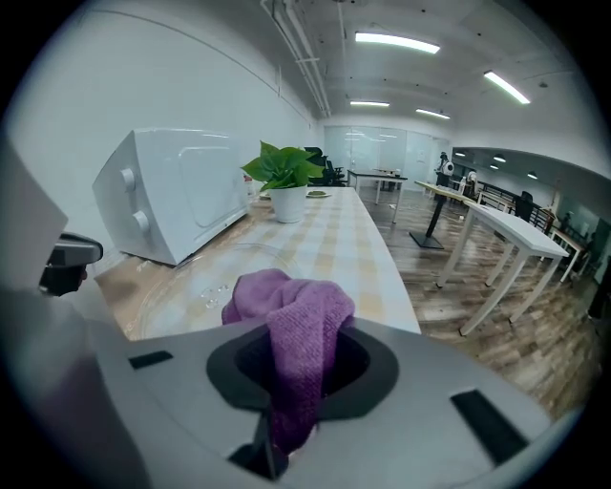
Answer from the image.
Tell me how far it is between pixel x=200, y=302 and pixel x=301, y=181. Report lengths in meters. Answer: That's roughly 0.314m.
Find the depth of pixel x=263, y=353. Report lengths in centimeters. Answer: 7.1cm, roughly.
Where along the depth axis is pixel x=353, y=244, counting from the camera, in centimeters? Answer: Depth: 28.3cm.
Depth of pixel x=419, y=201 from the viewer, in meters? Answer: Roughly 3.264m from the viewpoint.
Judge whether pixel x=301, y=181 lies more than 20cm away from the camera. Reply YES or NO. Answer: YES
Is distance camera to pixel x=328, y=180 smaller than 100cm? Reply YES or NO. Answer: NO
